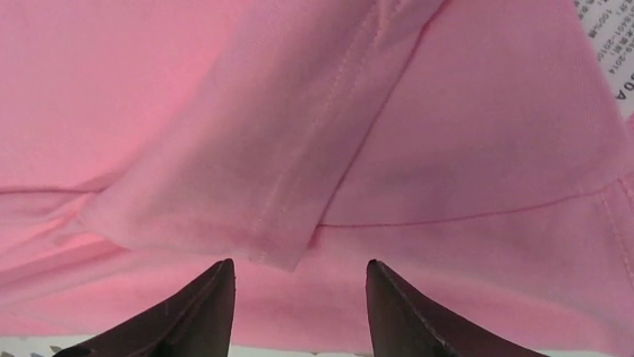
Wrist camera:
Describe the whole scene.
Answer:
A pink cloth item with seams and folds fills most of the view, with one part folded over the rest. Two dark gripper fingers reach in from the bottom edge. A pale surface with printed dark characters shows at the top right corner.
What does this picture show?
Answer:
It shows a folded pink piece of fabric with stitched seams lying below two dark gripper fingers.
What's the remaining forward stroke to the point at <623, 31> in millimeters? Digits only.
Answer:
39
For the point at <623, 31>, what's the left/right correction for the gripper in millimeters?
Answer:
right 92
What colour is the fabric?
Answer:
The fabric is pink.
